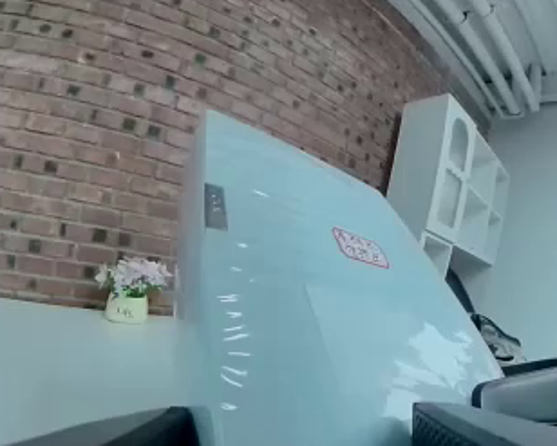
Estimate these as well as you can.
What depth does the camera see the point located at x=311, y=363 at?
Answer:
about 8.1 centimetres
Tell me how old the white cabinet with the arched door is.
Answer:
Can't tell from the photo.
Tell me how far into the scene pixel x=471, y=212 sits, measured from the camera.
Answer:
about 135.7 centimetres
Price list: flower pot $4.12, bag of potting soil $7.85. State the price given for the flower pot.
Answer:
The flower pot is listed at $4.12.
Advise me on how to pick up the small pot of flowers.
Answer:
Grip the pot gently, keeping it upright.
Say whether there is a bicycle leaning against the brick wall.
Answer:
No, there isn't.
